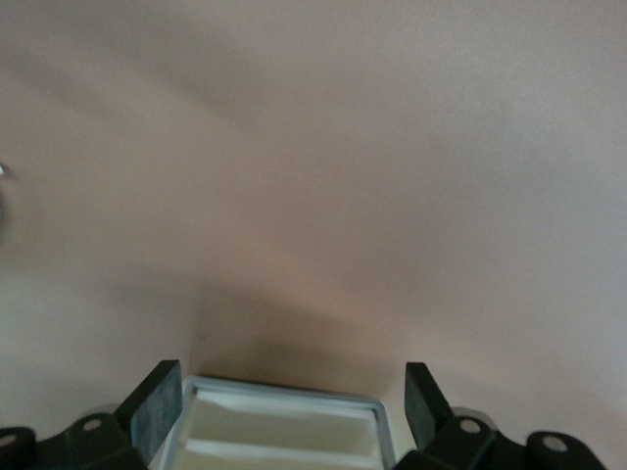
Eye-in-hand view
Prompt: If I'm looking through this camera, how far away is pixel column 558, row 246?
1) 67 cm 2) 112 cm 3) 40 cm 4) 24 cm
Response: 3)

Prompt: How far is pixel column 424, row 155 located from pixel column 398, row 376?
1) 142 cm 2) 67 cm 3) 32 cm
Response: 3)

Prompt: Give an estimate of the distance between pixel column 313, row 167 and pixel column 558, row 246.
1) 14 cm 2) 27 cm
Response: 2)

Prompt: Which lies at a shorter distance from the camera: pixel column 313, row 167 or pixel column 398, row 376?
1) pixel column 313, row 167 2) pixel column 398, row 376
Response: 1)

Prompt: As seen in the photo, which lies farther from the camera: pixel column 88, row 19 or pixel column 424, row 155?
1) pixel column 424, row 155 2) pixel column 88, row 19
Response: 1)

